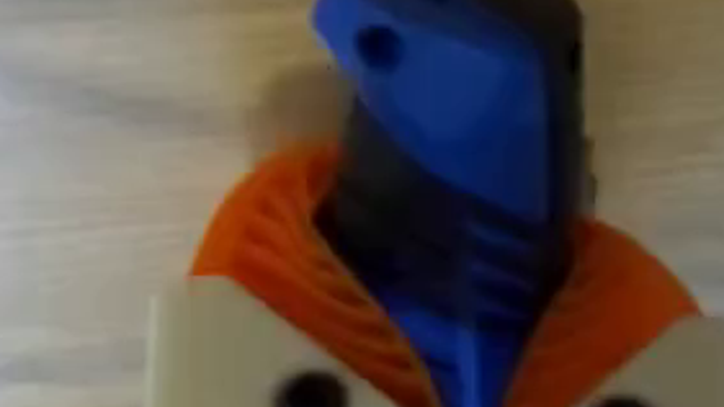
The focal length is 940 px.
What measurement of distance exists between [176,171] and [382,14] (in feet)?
0.19

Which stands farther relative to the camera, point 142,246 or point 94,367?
point 94,367

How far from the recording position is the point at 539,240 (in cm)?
17.1

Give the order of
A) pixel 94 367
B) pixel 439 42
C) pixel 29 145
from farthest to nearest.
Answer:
pixel 94 367 > pixel 29 145 > pixel 439 42

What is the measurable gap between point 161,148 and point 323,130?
0.03 metres

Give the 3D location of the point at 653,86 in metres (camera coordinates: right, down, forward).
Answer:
(0.060, -0.024, 0.188)

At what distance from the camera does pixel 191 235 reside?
20.5 cm

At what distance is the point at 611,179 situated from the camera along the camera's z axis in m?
0.20

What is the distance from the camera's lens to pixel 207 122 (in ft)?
0.62

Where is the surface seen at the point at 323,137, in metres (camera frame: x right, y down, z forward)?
(-0.007, -0.013, 0.191)

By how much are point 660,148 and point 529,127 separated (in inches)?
1.74

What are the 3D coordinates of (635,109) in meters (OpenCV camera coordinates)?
(0.057, -0.020, 0.190)

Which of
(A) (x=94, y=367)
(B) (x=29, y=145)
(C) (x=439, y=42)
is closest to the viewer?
(C) (x=439, y=42)

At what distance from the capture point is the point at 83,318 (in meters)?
0.22

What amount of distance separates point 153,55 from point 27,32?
0.071 ft

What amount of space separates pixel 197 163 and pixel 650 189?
9.7cm

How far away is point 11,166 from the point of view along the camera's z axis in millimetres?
192

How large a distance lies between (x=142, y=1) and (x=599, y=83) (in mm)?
89

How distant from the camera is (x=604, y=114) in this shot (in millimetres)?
191

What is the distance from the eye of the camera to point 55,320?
217 mm

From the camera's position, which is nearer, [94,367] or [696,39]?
[696,39]

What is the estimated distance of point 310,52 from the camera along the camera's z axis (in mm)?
179
